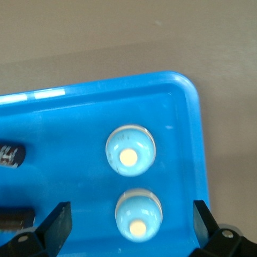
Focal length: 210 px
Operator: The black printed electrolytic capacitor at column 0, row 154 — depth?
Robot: 268mm
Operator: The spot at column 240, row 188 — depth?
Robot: 274mm
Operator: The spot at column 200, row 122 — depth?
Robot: 237mm
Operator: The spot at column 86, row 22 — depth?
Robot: 263mm
